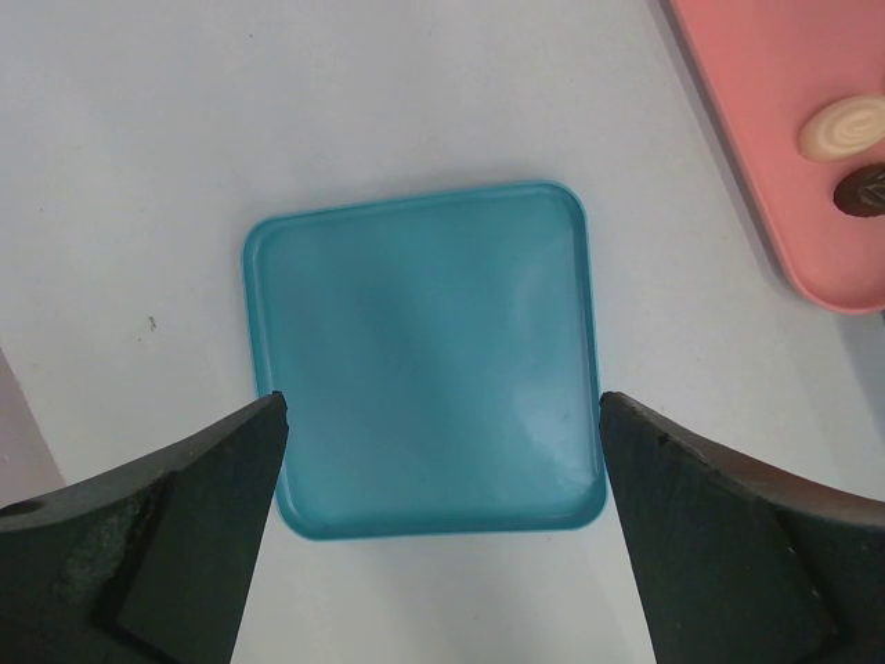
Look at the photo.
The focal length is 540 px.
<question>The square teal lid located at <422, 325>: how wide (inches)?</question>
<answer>7.4 inches</answer>
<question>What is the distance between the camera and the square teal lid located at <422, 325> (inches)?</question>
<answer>11.6 inches</answer>
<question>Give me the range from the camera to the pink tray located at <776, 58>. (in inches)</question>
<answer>10.0 inches</answer>
